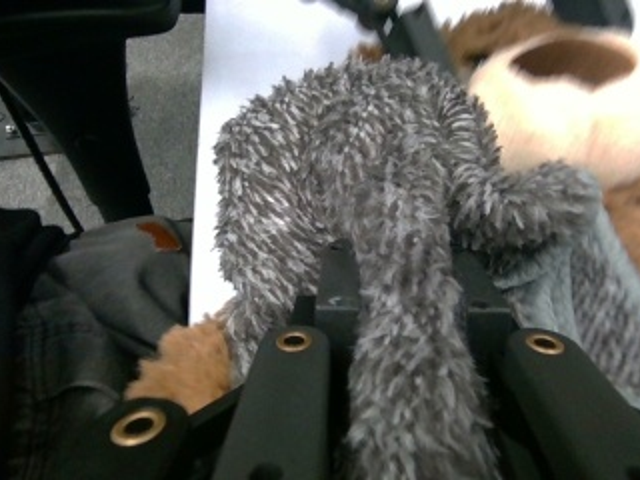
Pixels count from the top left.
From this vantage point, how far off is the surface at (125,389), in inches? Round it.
About 11 in

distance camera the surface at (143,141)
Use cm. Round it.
About 121 cm

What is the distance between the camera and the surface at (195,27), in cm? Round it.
About 144 cm

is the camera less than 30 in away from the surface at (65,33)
Yes

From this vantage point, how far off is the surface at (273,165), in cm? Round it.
About 12 cm

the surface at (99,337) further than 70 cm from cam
No

